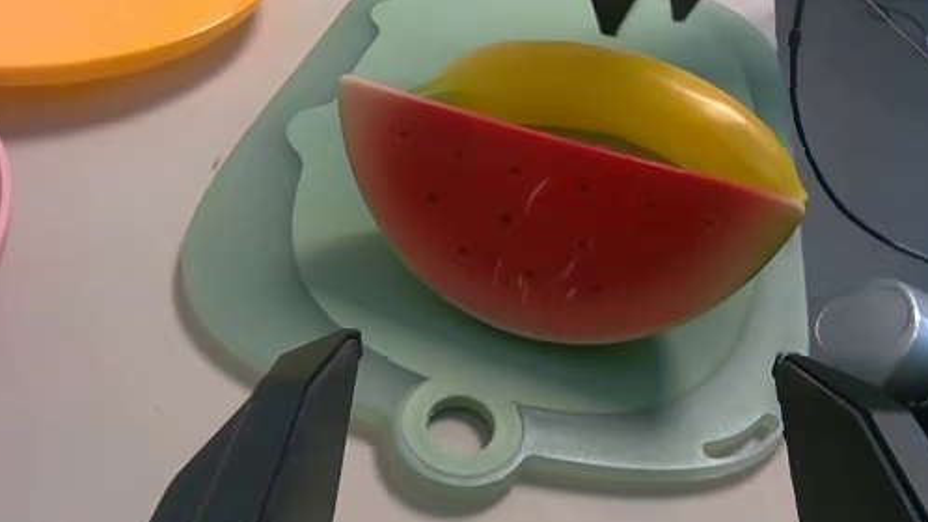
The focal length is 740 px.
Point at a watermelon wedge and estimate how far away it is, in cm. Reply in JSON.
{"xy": [563, 241], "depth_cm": 19.5}
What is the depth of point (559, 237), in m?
0.194
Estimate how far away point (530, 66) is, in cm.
26.9
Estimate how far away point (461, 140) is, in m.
0.189
